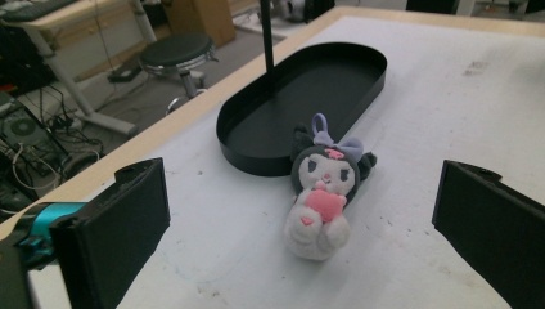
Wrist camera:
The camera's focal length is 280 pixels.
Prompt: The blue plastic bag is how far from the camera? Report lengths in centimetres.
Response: The camera can't see the blue plastic bag from here.

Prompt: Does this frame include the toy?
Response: yes

